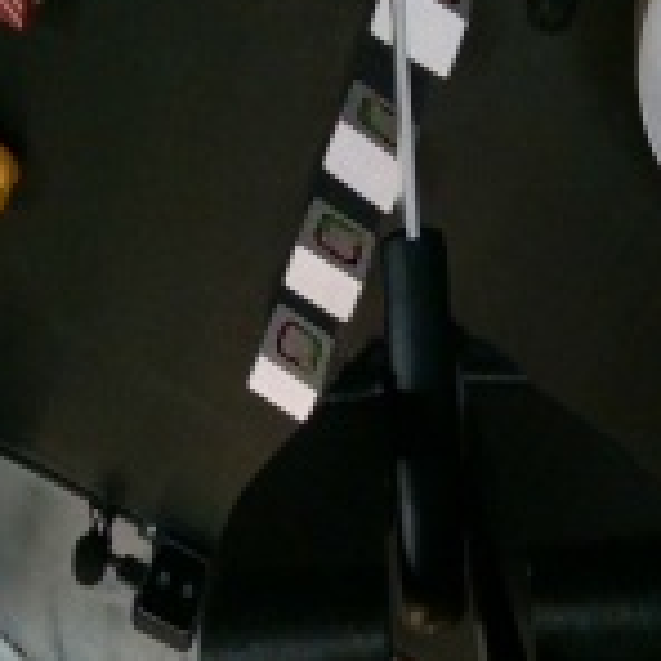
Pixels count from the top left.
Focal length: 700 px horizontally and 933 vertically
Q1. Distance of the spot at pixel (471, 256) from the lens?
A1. About 0.362 meters from the camera.

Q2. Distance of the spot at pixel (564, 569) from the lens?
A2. About 0.072 meters from the camera.

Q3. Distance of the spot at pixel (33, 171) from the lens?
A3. About 0.404 meters from the camera.

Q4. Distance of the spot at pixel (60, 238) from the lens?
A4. About 0.421 meters from the camera.

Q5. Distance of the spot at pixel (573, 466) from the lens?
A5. About 0.086 meters from the camera.

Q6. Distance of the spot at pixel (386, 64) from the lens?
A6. About 0.326 meters from the camera.

